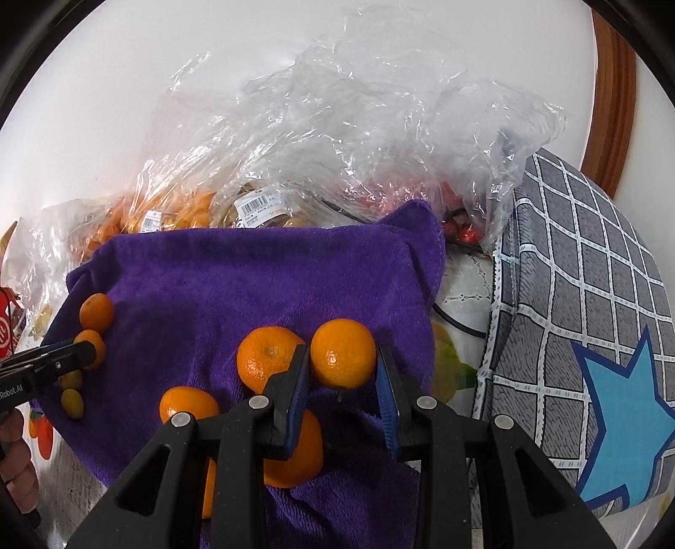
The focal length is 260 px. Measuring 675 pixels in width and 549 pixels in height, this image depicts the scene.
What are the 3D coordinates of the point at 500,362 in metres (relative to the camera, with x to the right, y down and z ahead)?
(0.087, 0.042, 0.120)

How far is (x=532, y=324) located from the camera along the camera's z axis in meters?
0.12

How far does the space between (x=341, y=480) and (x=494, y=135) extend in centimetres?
21.5

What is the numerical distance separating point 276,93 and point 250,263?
0.19 metres

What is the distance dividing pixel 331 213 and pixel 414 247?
0.253ft

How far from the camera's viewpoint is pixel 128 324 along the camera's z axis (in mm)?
172

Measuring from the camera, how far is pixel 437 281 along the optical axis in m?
0.16

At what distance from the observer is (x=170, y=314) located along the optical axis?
17.9cm

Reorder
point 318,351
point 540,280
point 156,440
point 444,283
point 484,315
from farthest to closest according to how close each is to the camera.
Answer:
point 444,283, point 484,315, point 540,280, point 318,351, point 156,440

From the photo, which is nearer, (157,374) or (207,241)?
(157,374)

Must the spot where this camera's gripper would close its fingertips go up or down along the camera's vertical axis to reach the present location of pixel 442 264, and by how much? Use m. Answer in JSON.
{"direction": "up", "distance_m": 0.052}

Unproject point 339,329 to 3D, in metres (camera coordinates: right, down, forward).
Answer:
(-0.001, 0.019, 0.114)

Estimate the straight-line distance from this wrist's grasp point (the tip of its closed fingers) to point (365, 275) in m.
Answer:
0.07

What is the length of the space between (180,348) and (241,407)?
0.396ft

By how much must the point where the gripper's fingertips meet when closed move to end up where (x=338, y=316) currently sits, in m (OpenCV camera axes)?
(-0.004, -0.017, 0.042)

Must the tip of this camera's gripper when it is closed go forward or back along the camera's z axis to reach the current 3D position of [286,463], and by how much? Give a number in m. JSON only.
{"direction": "back", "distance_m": 0.045}

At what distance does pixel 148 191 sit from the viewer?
10.23 inches

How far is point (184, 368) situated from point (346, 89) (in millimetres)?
245

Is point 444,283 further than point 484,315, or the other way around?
point 444,283

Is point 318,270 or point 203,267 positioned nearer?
point 318,270

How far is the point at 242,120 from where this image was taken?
231 mm

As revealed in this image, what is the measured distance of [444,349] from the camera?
0.515 feet

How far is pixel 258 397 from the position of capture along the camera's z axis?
79 mm

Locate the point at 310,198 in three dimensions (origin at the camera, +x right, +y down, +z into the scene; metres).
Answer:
(-0.027, -0.073, 0.207)

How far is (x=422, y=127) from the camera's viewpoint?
150mm

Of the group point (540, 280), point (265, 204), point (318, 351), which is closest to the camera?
point (318, 351)

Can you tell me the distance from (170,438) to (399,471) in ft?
0.27
